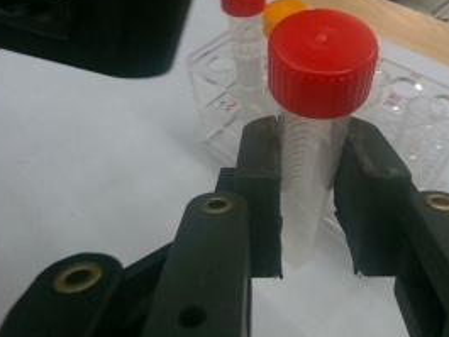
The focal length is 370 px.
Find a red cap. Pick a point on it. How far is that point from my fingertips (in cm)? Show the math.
Where the fingertips would meet: pixel (310, 173), depth: about 11.2 cm
Red cap: pixel (322, 41), depth: about 6.2 cm
Ahead = object depth - fingertip depth = 6.2 - 11.2 = -5.0 cm
Right of the fingertips: about -0.2 cm
Down from the fingertips: about -2.5 cm
Distance = sqrt(ahead^2 + right^2 + down^2) = sqrt((-5.0)^2 + (-0.2)^2 + (-2.5)^2) = 5.6 cm
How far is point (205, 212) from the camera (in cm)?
6.9
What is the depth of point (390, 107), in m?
0.196
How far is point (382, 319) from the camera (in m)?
0.195
